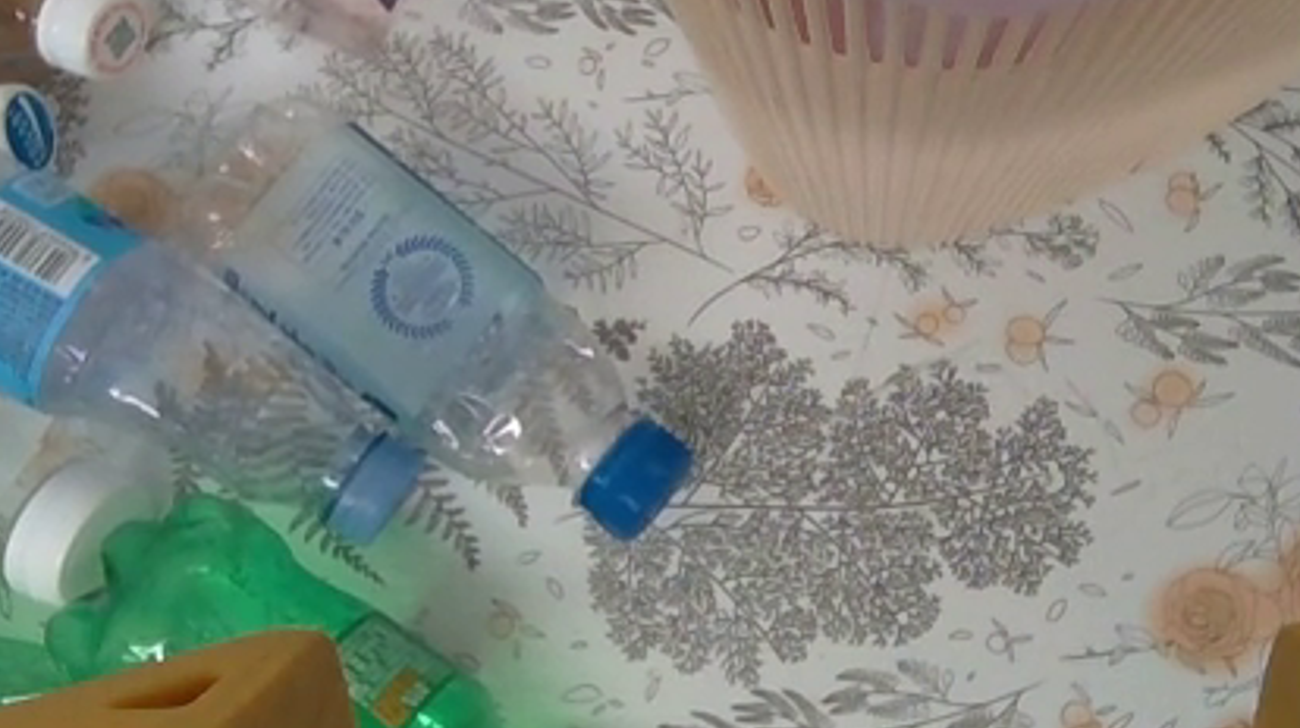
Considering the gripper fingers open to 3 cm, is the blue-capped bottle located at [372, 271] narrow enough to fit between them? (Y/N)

N.

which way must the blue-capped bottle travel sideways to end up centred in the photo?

right

